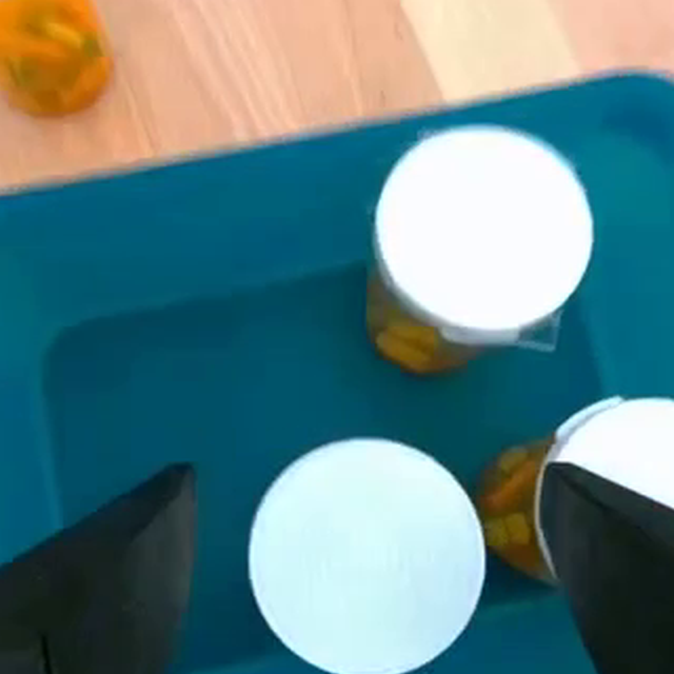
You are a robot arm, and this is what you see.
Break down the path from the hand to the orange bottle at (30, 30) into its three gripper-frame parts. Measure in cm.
left: 8.2 centimetres, up: 7.7 centimetres, forward: 10.3 centimetres
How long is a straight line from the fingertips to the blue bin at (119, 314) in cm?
12.1 centimetres
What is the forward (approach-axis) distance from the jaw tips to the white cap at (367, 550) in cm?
1.2 centimetres
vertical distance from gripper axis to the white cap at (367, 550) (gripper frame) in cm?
down: 2.0 centimetres
